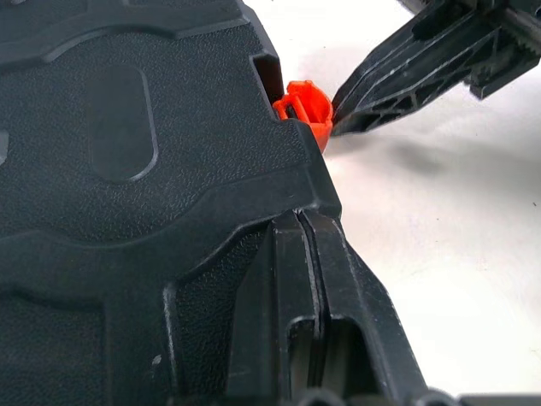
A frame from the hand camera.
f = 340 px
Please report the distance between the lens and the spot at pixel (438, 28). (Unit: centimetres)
13.7 centimetres
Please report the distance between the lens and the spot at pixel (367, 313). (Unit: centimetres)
6.0 centimetres
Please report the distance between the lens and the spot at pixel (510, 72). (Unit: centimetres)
14.1 centimetres
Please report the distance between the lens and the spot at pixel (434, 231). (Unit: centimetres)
15.9 centimetres
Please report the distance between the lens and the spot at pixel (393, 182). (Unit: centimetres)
17.2 centimetres
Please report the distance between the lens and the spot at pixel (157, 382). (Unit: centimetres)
7.6 centimetres
